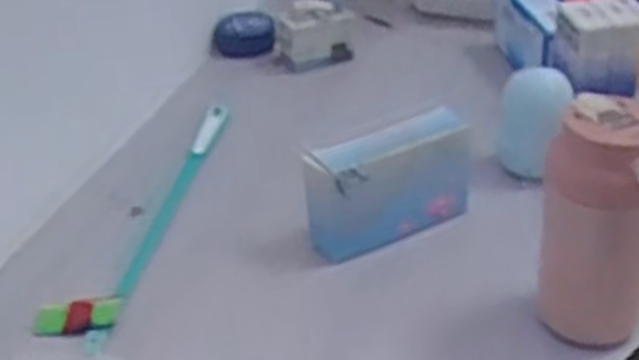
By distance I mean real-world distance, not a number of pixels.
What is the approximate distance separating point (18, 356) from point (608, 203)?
434 mm

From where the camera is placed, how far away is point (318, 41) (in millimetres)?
1119

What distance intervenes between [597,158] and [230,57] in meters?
0.58

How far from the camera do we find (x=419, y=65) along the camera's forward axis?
3.760 feet

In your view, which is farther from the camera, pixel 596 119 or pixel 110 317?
pixel 110 317

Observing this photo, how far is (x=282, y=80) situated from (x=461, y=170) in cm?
31.6

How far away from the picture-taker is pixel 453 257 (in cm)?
83.0

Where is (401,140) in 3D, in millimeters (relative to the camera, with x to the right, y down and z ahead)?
(67, -33, 802)

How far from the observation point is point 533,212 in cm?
86.2

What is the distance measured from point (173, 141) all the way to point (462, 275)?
0.35m

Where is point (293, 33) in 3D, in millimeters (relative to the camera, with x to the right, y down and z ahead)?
(-30, -166, 1109)

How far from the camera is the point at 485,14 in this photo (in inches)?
48.15

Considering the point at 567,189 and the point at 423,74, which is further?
the point at 423,74

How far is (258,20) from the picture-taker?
1.15 meters

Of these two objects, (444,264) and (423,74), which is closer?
(444,264)

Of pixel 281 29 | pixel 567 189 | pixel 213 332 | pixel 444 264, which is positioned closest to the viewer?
pixel 567 189

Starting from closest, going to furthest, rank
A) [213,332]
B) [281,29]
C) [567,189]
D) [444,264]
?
[567,189], [213,332], [444,264], [281,29]

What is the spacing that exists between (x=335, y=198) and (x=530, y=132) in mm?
222

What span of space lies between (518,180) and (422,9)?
391mm

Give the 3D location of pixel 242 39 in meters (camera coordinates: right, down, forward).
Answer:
(-0.091, -0.165, 1.147)

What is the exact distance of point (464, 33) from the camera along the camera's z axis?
119.1 cm

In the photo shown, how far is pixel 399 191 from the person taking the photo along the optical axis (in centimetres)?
80.7

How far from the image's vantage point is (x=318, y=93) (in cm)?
108.1
